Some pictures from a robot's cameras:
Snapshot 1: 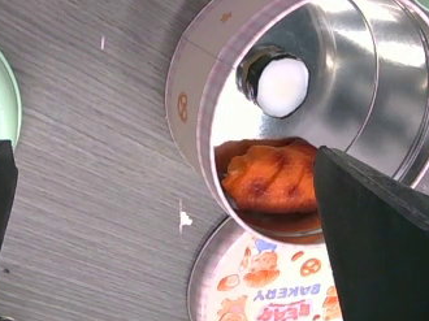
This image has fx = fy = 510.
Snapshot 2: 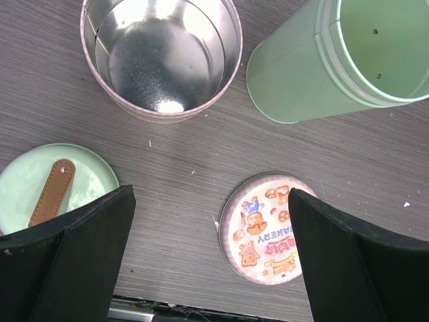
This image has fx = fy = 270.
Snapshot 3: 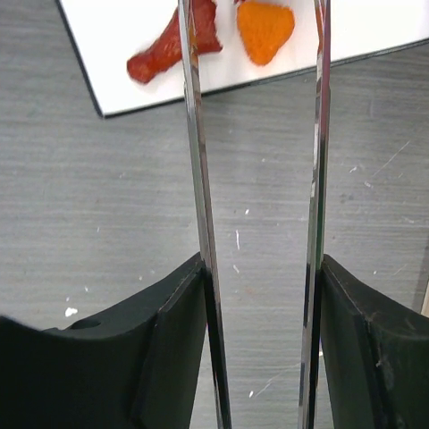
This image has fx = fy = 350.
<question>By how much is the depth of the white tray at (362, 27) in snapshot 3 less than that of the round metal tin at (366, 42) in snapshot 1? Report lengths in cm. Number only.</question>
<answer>7.0</answer>
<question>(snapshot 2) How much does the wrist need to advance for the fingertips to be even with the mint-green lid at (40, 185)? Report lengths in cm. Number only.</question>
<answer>5.3</answer>
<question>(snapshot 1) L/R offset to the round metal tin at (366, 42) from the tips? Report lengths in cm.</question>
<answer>right by 11.0</answer>
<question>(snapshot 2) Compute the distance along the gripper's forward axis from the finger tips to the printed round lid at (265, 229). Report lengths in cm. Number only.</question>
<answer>5.5</answer>
